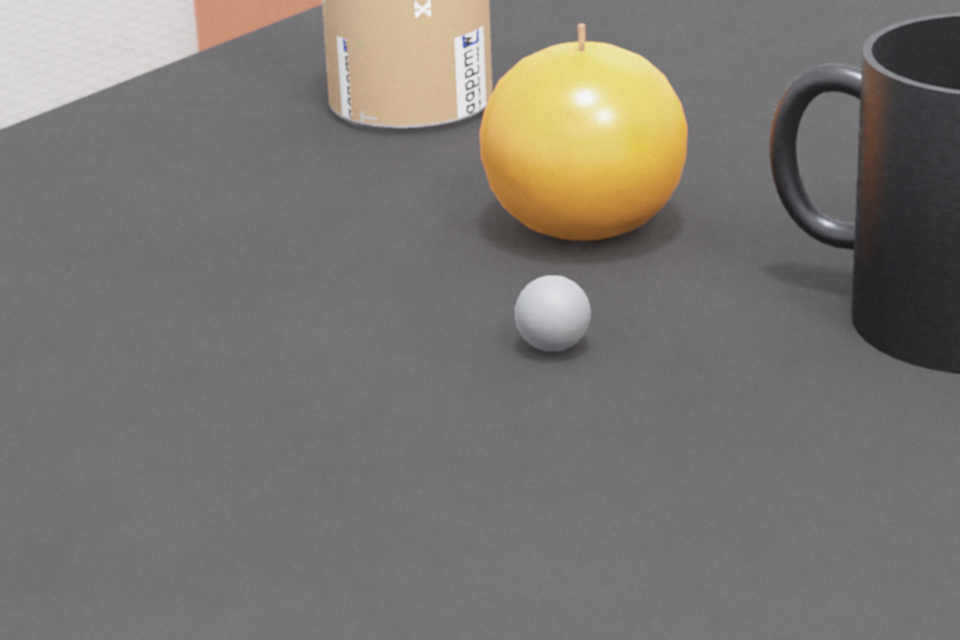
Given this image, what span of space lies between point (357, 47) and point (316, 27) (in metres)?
0.159

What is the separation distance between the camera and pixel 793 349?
77.2 centimetres

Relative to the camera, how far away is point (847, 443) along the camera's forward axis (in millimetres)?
710

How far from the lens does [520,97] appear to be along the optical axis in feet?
2.725

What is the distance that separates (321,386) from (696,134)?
0.272 meters

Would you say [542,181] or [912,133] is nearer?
[912,133]

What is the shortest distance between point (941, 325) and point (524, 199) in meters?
0.172

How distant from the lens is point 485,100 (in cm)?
98.9

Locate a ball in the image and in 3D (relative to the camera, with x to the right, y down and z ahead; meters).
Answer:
[552,313], at (0.025, -0.002, 0.761)

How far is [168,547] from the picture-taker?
66.7cm

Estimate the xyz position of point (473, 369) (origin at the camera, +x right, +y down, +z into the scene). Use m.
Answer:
(-0.002, 0.017, 0.767)

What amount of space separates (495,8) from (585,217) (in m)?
0.326

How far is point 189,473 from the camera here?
708 millimetres

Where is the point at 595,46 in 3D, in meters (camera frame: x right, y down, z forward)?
(0.044, -0.105, 0.847)

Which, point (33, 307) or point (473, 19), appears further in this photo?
point (473, 19)

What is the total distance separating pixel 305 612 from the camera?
633mm

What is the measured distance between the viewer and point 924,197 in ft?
2.396

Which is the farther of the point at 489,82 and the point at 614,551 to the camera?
the point at 489,82
